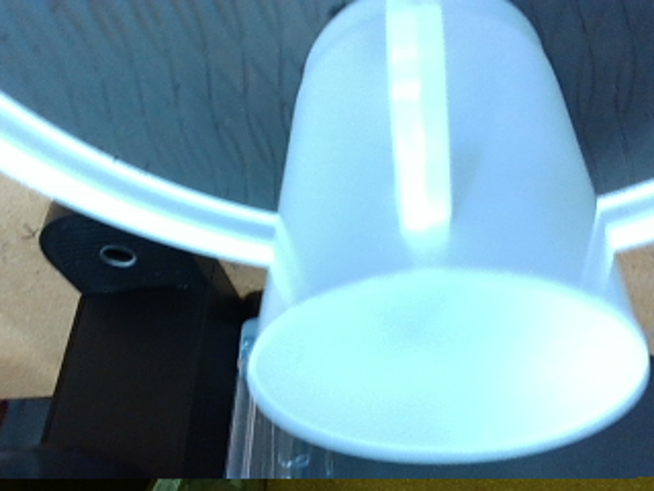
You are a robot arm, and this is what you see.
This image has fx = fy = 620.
A straight line from the cup at 440,246 to the dark block at 123,307 would be 48.6 cm long.
Depth-wise, of the dark block at 123,307 and the point at 25,338, the nearer is the dark block at 123,307.
Looking at the cup at 440,246 and the point at 234,402, the camera sits closer to the cup at 440,246.
The point at 454,271 lies at roughly 9.2 cm from the camera.
